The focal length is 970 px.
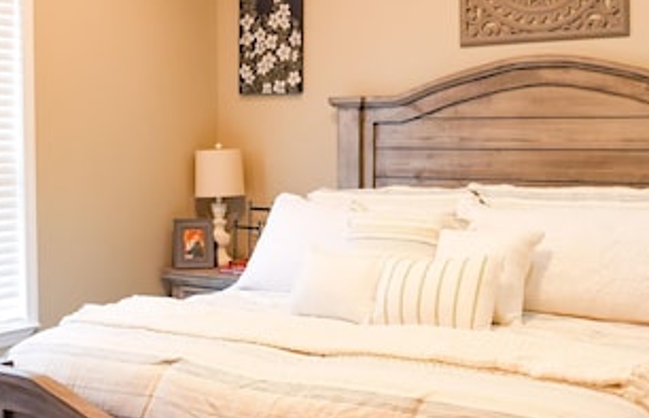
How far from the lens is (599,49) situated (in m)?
3.73

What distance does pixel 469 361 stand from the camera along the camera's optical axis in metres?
2.31

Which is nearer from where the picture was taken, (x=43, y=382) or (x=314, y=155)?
(x=43, y=382)

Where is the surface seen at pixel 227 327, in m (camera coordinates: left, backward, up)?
(0.27, -2.71, -0.33)

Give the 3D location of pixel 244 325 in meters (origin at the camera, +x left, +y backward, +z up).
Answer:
(0.22, -2.73, -0.33)

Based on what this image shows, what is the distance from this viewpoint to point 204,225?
450 cm

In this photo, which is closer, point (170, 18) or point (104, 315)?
point (104, 315)

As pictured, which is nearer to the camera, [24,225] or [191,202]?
[24,225]

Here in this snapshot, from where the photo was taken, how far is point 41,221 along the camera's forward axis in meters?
3.98

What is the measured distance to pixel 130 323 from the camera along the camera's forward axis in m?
2.77

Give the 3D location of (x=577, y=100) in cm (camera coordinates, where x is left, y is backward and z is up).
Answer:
(-98, -372, 42)

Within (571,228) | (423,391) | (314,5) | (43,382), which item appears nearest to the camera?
(423,391)

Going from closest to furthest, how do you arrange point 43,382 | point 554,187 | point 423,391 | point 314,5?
point 423,391 < point 43,382 < point 554,187 < point 314,5

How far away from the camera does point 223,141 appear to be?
15.8ft

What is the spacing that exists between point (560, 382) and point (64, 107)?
8.57ft

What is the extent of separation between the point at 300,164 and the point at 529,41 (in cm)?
124

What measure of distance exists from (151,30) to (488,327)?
7.75 ft

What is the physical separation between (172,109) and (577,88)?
1.88 metres

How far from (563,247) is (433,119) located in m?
1.16

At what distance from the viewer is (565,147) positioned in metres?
3.73

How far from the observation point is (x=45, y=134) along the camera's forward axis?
3.98 metres

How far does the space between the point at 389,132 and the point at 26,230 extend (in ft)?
5.10

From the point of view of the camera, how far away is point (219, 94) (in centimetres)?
482
